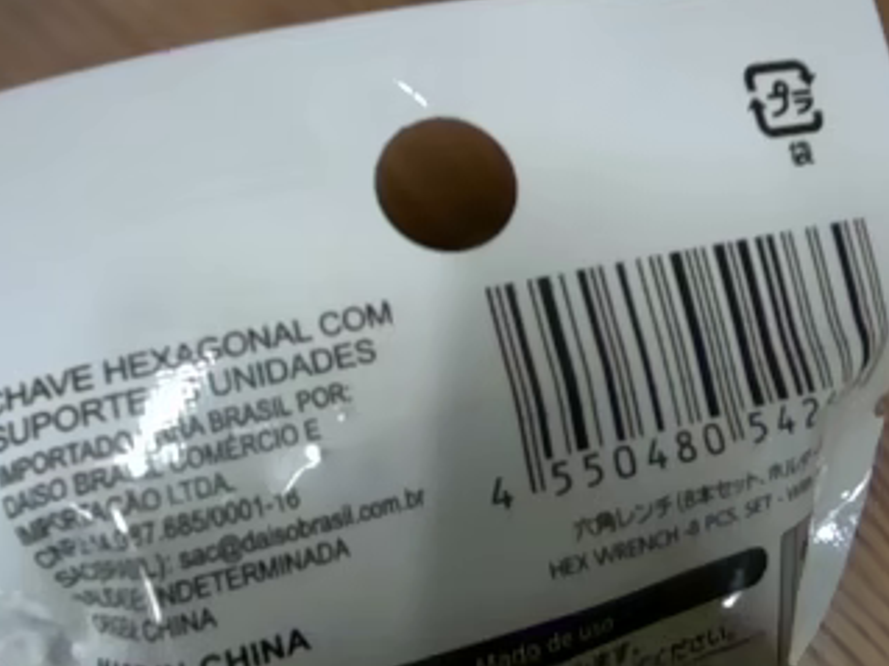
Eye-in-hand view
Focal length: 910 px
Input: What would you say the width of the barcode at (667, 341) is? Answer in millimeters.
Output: roughly 13 mm
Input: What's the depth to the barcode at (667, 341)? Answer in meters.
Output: roughly 0.07 m
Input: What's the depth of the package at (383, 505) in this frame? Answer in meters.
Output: roughly 0.06 m
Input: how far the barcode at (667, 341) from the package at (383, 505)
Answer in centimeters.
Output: roughly 2 cm
